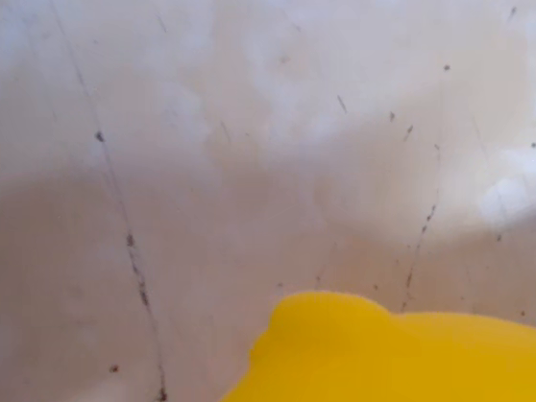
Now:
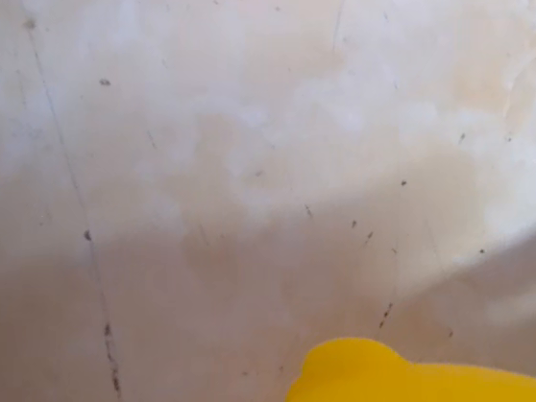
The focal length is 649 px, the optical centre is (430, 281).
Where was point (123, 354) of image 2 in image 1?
[149, 266]
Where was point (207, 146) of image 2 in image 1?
[224, 29]
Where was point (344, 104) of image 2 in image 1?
out of view
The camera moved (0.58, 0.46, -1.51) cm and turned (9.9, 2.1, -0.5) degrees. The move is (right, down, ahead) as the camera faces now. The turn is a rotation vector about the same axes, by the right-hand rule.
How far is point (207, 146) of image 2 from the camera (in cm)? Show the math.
Same point in image 1: (224, 29)
Lens distortion: small, but non-square pixels can throw off triangulation
Estimated depth ≈ 16.2 cm
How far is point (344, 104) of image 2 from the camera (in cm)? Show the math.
Same point in image 1: out of view, so can't triangulate
Estimated depth ≈ 17.4 cm
